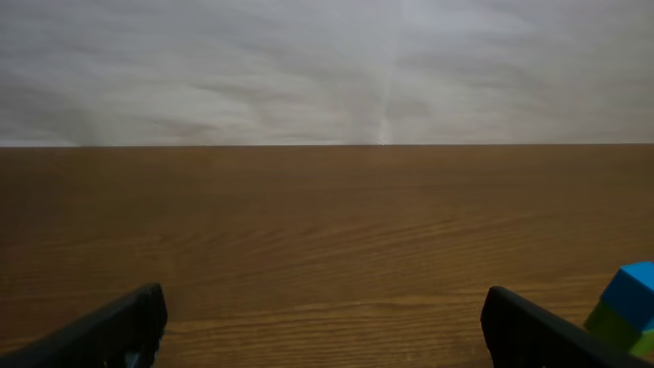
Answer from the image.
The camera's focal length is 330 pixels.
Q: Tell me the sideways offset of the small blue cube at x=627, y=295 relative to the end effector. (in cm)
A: right: 19.5cm
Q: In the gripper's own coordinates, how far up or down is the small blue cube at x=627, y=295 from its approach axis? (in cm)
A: down: 8.6cm
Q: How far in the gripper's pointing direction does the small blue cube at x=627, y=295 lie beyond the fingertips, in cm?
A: about 10.2cm
